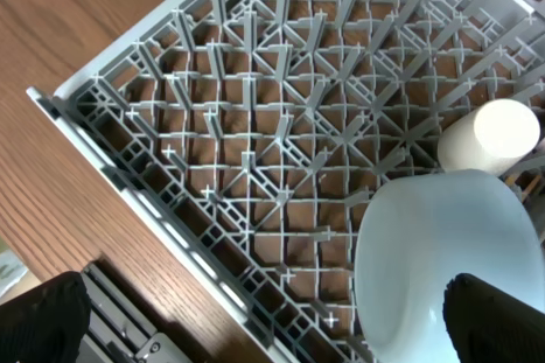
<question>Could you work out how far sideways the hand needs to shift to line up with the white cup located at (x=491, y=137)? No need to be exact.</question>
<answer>Approximately 21 cm right.</answer>
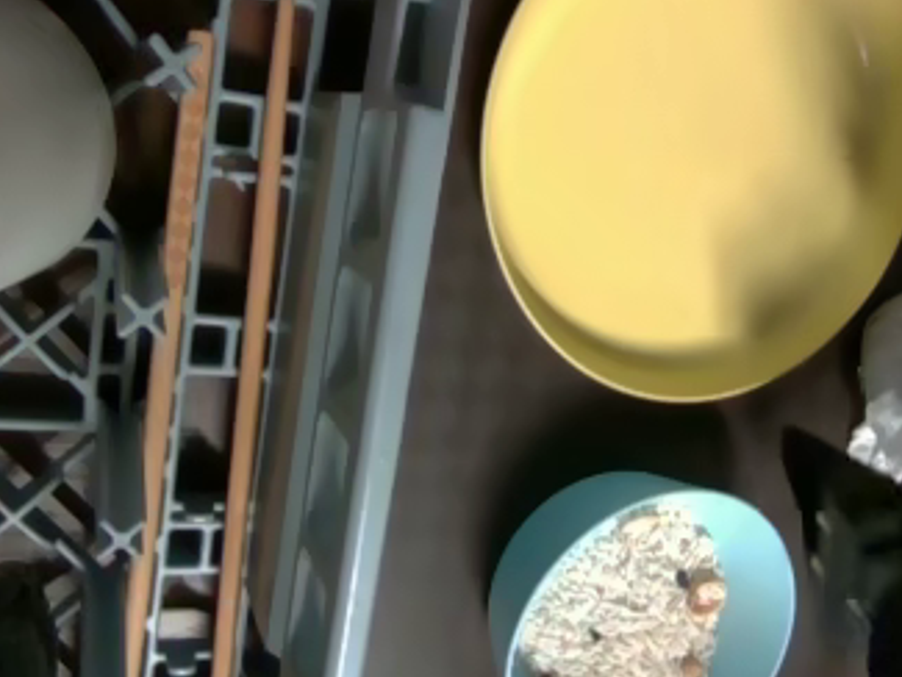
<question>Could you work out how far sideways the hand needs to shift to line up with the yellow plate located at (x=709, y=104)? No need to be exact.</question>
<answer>Approximately 9 cm right.</answer>
